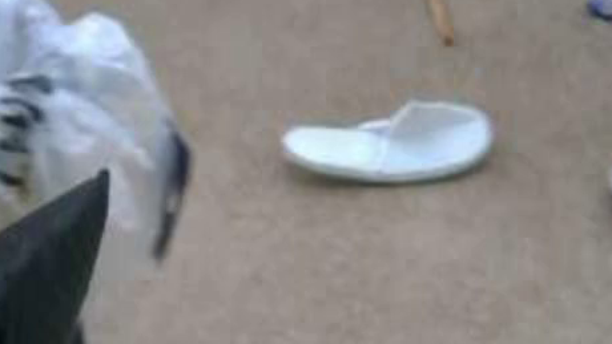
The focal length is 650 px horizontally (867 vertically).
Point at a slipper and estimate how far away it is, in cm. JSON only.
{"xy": [430, 141], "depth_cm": 77.6}
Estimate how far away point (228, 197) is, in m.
0.747
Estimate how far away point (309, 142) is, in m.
0.768
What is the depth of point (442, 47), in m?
0.988
